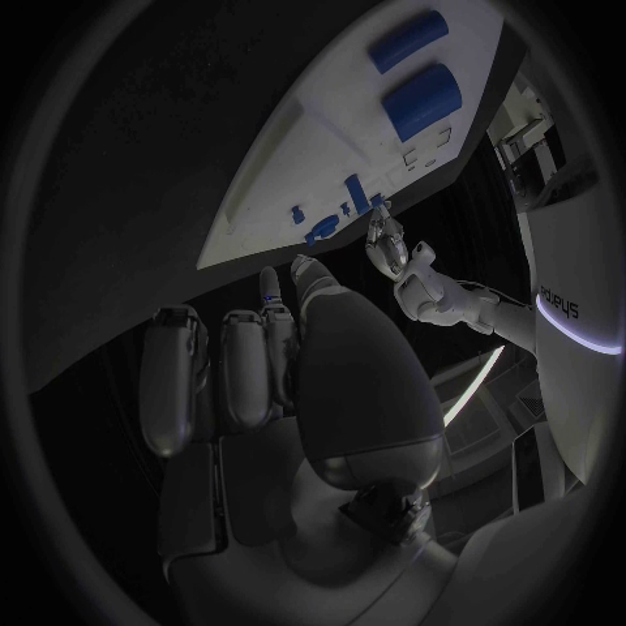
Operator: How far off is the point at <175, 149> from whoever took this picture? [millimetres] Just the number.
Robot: 71
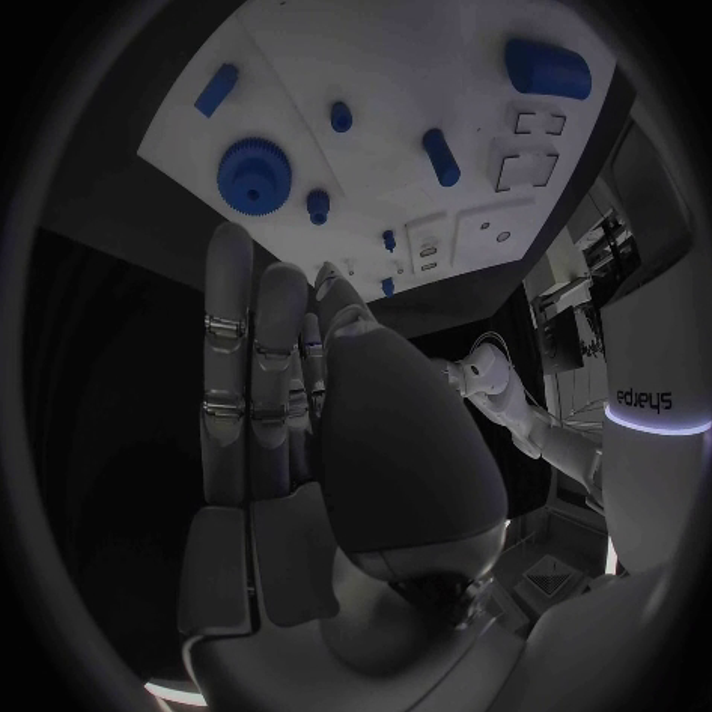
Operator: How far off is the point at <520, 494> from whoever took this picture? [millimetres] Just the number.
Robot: 1037
